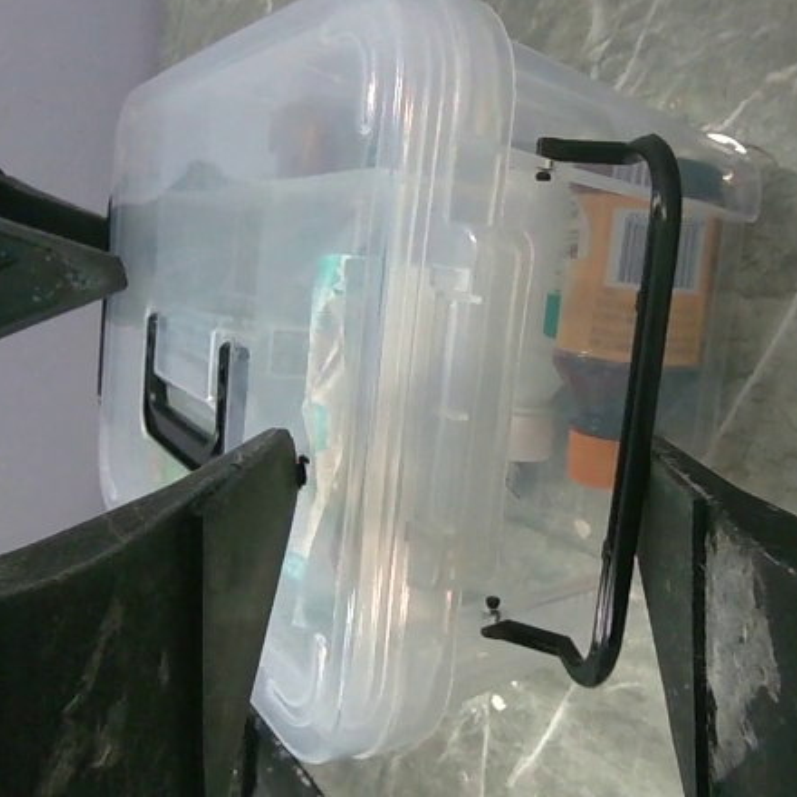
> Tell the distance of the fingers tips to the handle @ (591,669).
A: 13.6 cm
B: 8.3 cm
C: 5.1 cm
C
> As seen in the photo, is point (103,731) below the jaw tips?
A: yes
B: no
A
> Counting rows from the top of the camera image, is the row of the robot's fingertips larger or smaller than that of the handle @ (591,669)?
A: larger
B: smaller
B
